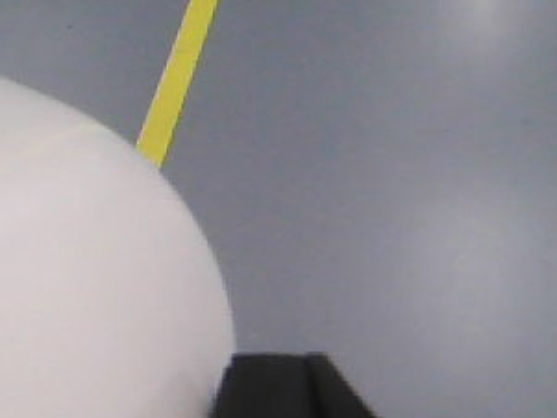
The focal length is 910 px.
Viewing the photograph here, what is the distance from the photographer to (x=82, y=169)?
0.125 metres

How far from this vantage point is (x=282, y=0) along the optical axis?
68.53 inches

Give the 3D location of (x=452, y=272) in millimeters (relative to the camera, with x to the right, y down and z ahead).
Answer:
(248, 91, 1359)

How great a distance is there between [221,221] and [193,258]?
1264mm

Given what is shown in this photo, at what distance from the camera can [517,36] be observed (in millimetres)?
1684

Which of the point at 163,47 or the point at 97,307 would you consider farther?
the point at 163,47

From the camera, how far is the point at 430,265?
1.367m

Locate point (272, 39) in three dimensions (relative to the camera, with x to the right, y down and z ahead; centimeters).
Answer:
(-1.0, -31.2, 166.8)

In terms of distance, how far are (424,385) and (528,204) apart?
36.1cm

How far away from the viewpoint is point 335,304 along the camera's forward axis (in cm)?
131.9

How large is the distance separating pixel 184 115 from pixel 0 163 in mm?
1450

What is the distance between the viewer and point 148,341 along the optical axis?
114 mm

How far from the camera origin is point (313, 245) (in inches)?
54.46

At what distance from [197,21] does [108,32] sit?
0.553 ft

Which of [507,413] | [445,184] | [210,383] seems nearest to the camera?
[210,383]

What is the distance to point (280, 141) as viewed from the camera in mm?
1513

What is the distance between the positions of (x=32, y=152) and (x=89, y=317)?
0.085ft

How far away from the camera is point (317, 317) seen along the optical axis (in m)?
1.306

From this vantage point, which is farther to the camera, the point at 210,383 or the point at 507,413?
the point at 507,413

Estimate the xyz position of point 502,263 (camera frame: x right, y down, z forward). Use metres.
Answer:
(0.321, 0.078, 1.374)

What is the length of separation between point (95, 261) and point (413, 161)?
1401 mm

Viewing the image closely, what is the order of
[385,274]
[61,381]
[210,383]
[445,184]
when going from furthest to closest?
[445,184] > [385,274] > [210,383] > [61,381]

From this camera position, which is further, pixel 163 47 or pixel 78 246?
pixel 163 47
